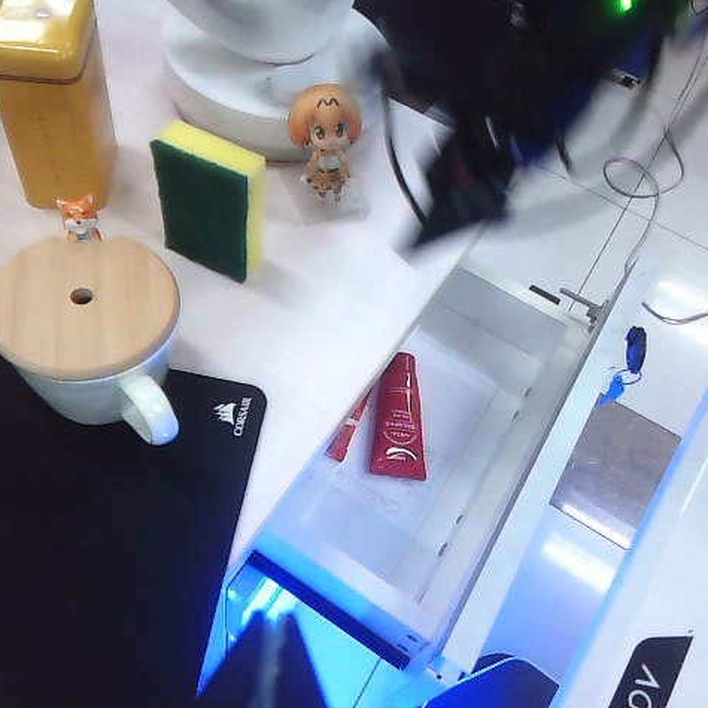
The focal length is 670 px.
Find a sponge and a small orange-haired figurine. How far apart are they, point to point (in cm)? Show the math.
Sponge: at (209, 178), depth: about 45.0 cm
Small orange-haired figurine: at (324, 119), depth: about 50.8 cm
Difference across the image: about 9.5 cm
Depth difference = 50.8 - 45.0 = 5.8 cm
Straight-line distance = sqrt(difference across the image^2 + depth difference^2) = sqrt(9.5^2 + 5.8^2) = 11.1 cm
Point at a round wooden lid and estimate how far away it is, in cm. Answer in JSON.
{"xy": [76, 309], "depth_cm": 38.4}
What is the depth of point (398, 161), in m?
0.620
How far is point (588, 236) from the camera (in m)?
1.658
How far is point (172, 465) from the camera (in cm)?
42.4
